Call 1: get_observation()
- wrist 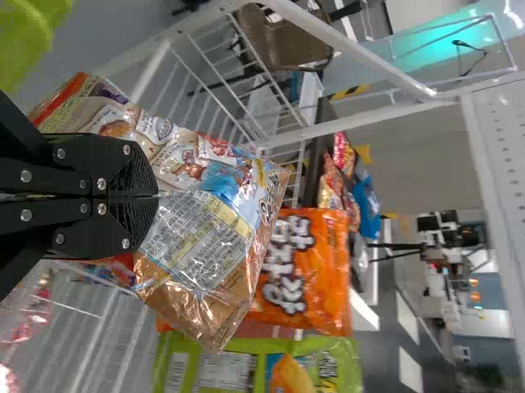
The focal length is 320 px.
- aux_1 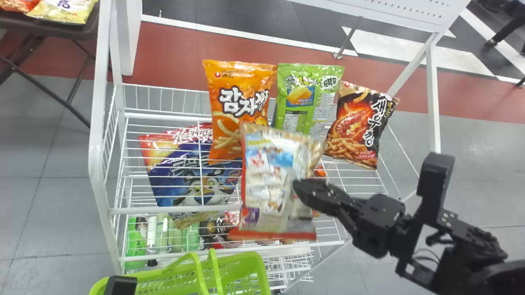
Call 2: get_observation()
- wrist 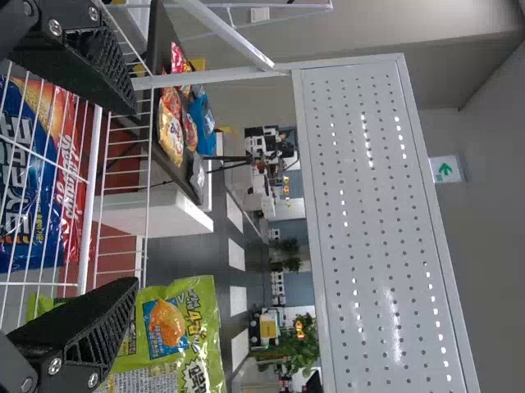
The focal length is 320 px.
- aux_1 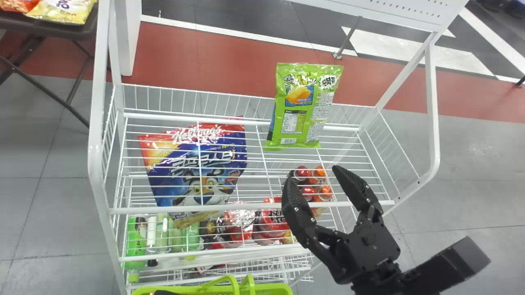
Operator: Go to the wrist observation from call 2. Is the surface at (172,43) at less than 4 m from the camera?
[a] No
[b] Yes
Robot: b
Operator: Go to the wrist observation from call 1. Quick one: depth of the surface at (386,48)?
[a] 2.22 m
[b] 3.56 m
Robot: a
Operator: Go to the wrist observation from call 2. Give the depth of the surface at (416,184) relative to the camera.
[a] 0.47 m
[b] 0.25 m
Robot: a
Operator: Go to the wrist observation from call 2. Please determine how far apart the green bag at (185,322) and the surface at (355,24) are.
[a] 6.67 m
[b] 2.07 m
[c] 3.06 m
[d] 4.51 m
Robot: b
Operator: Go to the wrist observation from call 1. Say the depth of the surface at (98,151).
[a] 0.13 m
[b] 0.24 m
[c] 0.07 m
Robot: a
